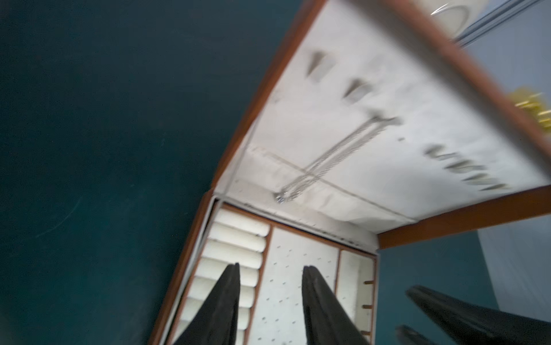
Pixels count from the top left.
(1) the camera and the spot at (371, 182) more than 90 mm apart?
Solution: Yes
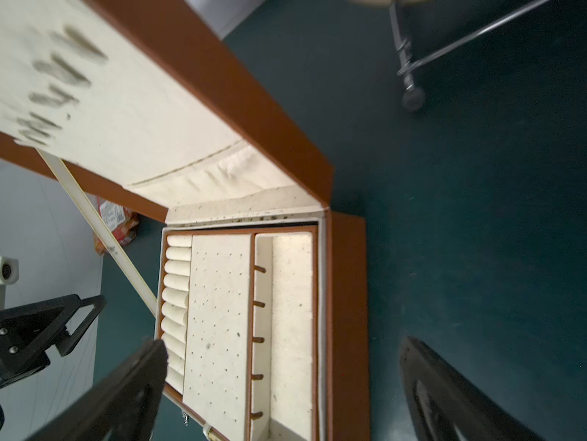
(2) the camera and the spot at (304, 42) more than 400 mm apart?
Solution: No
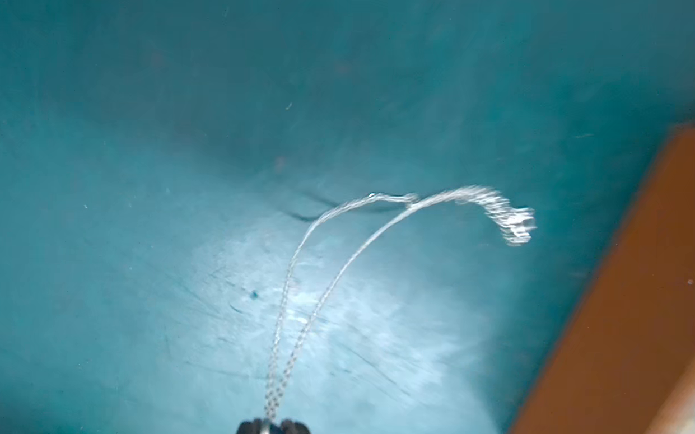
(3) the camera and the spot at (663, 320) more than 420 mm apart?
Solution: No
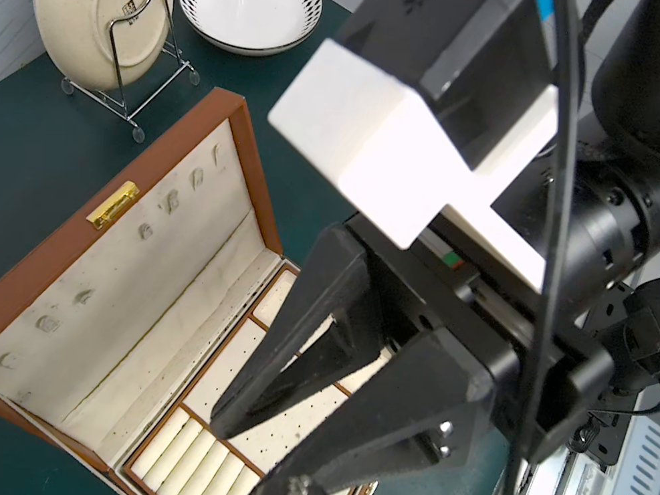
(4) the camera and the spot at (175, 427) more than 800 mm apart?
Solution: No
